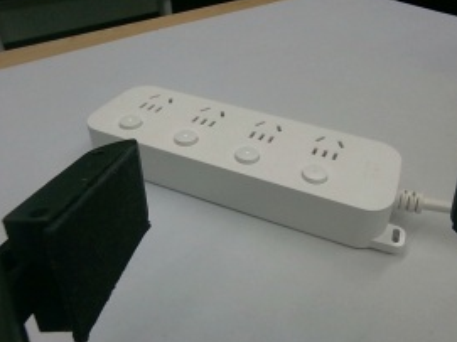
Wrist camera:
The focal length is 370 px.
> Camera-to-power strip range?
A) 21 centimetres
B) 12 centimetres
A
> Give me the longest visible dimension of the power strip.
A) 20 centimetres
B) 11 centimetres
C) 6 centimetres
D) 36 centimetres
A
